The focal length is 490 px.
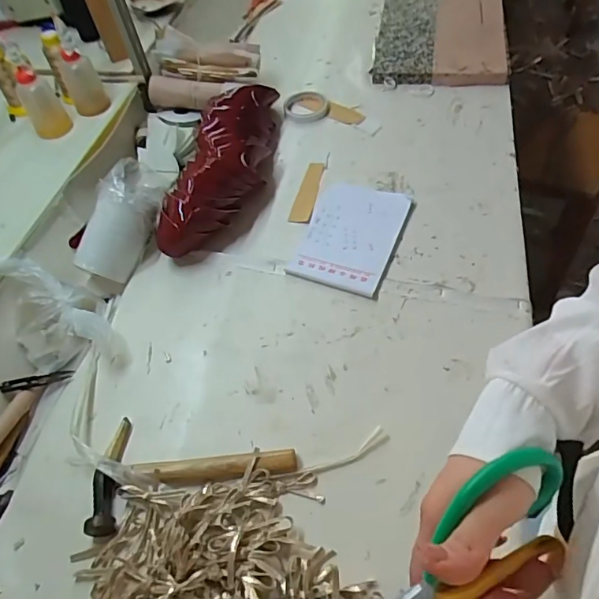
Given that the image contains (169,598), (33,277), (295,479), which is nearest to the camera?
(169,598)

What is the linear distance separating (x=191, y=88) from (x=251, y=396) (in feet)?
2.345

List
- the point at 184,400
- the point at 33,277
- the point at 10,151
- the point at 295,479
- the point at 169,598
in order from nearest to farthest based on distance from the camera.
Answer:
1. the point at 169,598
2. the point at 295,479
3. the point at 184,400
4. the point at 33,277
5. the point at 10,151

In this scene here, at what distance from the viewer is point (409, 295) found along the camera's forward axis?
0.729m

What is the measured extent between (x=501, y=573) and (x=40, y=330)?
2.181ft

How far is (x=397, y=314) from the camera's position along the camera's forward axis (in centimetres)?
70.8

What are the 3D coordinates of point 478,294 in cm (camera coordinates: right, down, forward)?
(26.3, -0.8, 72.0)

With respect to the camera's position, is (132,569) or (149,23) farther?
(149,23)

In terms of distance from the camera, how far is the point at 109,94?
104.3cm

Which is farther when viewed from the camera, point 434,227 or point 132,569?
point 434,227

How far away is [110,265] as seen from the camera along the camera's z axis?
76.8 centimetres

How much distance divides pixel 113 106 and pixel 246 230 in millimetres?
457

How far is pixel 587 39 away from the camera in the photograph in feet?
7.496

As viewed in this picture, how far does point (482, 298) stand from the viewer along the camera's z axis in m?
0.716

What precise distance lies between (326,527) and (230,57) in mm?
917

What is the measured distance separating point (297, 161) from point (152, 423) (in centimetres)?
57.6

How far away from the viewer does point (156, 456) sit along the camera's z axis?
615mm

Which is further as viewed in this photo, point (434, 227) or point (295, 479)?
point (434, 227)

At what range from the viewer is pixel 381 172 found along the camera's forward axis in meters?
0.892

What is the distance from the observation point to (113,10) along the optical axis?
3.253 ft

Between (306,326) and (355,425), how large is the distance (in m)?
0.161

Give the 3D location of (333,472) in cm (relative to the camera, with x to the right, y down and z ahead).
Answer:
(4.1, 20.7, 58.7)

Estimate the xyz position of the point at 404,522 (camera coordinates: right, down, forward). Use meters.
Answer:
(0.118, 0.251, 0.550)
